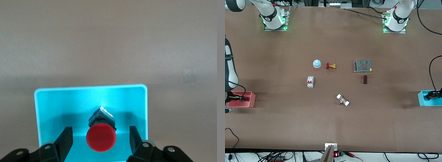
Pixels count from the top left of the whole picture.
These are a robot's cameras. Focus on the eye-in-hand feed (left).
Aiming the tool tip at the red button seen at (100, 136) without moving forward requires 0.0 cm left and 0.5 cm down.
